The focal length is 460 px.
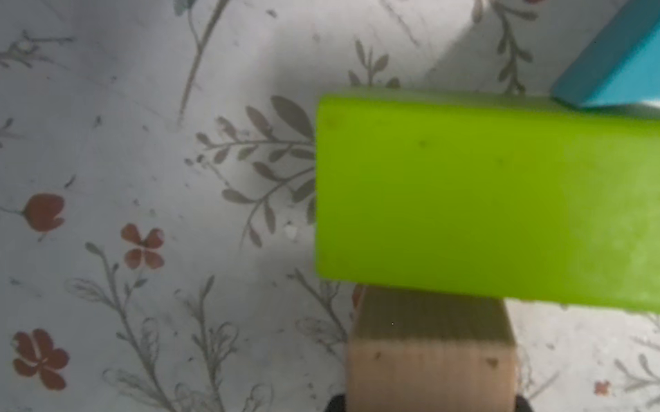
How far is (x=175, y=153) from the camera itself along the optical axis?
0.374 ft

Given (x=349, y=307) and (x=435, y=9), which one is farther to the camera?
(x=349, y=307)

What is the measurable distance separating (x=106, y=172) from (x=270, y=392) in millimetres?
62

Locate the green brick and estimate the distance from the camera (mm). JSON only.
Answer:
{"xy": [509, 209], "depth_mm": 66}

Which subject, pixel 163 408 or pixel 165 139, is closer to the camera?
pixel 165 139

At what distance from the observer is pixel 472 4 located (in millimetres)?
86

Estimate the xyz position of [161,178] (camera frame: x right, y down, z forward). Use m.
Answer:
(-0.037, -0.007, 0.117)

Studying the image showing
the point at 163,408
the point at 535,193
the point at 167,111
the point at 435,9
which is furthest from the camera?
the point at 163,408

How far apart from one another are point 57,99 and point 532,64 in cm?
10.6

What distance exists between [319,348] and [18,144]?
3.30 inches

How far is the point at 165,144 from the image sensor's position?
114 millimetres

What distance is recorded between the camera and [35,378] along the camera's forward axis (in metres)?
0.143

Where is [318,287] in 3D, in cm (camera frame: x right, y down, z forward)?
(-0.1, 1.7, 11.3)

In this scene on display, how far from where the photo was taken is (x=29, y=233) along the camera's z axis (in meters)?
0.131

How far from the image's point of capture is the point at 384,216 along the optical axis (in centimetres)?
7.3

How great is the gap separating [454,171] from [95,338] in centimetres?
10.6

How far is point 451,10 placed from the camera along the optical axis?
87 millimetres

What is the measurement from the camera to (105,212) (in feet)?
0.405
